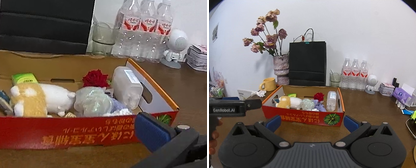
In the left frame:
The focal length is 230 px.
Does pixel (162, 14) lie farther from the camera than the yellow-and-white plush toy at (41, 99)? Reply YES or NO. YES
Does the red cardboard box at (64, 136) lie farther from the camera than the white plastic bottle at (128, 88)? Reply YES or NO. NO
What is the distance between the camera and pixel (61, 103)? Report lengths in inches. 15.9 in.
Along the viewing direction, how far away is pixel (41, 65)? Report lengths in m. I'd estimate 0.496 m.
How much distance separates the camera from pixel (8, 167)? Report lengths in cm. 28.5 cm from the camera.
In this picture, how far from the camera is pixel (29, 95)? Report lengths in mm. Looks like 360 mm.
